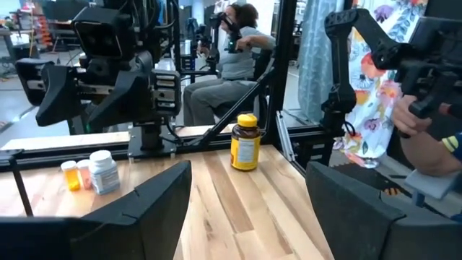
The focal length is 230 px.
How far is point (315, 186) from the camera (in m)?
0.096
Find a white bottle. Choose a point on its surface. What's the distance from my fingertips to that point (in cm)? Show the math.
Where the fingertips would meet: at (254, 172), depth ≈ 11.0 cm
White bottle: at (103, 165), depth ≈ 47.7 cm
Forward = object depth - fingertip depth = 47.7 - 11.0 = 36.7 cm
Right of the fingertips ≈ -27.5 cm
Down from the fingertips ≈ 5.1 cm
Total distance = sqrt(forward^2 + right^2 + down^2) = sqrt(36.7^2 + (-27.5)^2 + 5.1^2) = 46.1 cm
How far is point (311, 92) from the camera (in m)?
2.780
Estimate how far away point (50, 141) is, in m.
0.661
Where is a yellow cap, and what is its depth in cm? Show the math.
Location: (246, 118)
Opposite edges: (237, 120), (256, 120)
Size in the image = 256 - 237 = 19 px
True size ≈ 4.5 cm
Depth = focal length * true size / size in the image = 230 * 4.5 / 19 = 54.5 cm
